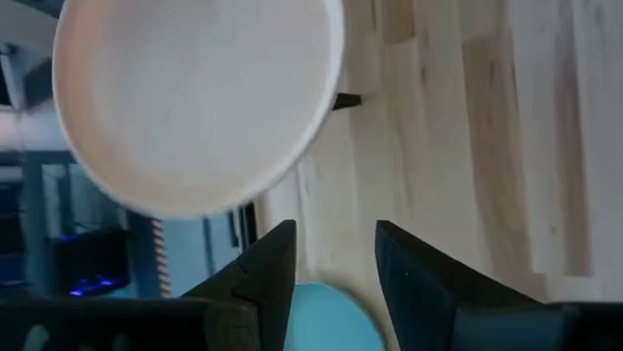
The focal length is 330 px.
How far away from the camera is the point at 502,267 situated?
0.32m

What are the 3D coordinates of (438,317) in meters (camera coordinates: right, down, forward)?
(0.026, 0.029, 0.066)

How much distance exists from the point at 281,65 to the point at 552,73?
255mm

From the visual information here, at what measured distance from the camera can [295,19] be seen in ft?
0.58

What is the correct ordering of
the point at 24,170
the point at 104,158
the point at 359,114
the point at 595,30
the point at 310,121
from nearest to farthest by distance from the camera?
the point at 310,121
the point at 104,158
the point at 595,30
the point at 359,114
the point at 24,170

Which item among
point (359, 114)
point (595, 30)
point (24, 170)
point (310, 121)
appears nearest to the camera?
point (310, 121)

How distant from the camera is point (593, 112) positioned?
0.27 meters

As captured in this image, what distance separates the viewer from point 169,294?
7.705 ft

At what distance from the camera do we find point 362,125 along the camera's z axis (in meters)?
0.40

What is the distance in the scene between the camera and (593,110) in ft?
0.90

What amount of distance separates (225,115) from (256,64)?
0.114 feet

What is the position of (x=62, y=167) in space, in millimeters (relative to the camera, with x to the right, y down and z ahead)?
(-2132, -69, 2754)

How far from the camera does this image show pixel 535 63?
294 millimetres

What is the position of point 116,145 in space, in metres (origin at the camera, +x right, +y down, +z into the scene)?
(-0.128, -0.020, 0.211)

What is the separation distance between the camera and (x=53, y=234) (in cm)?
259.0

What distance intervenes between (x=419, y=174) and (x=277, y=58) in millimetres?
237

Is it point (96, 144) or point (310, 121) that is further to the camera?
point (96, 144)

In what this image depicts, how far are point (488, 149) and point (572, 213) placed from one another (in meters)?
0.09

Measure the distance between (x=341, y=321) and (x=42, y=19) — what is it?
3.50m

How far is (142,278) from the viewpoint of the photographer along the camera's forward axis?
8.390ft

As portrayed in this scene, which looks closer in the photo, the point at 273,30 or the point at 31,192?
the point at 273,30

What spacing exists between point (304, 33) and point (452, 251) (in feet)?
0.92

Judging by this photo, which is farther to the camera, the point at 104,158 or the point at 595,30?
the point at 595,30
